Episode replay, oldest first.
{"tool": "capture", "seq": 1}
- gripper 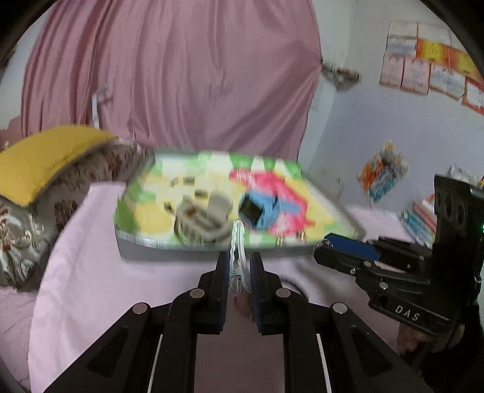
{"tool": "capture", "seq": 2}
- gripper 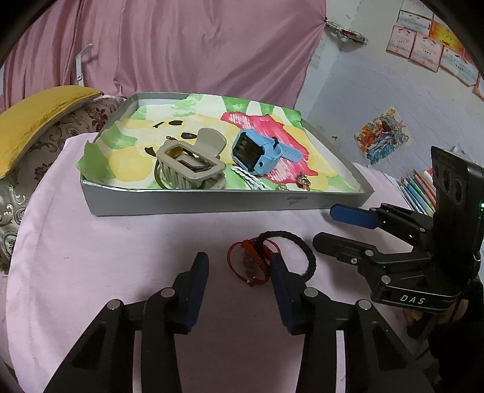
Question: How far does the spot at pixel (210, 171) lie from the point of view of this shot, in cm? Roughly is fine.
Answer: 14

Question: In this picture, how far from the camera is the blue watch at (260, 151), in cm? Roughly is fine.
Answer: 18

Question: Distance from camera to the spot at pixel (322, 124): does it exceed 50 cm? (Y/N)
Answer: Y.

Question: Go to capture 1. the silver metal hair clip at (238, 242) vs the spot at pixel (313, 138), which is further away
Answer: spot at pixel (313, 138)

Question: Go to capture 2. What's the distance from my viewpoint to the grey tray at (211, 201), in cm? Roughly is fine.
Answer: 14

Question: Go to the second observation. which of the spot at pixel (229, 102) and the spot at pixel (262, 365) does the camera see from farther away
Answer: spot at pixel (229, 102)

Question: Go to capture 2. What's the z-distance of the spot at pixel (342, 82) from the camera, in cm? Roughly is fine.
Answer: 97

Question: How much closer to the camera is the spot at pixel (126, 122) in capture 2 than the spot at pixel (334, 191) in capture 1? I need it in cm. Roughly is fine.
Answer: 107

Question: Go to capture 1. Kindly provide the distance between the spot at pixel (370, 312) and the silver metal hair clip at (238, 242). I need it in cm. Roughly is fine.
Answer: 20

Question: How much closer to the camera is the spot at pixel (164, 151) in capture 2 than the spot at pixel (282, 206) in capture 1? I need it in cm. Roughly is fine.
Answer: 15

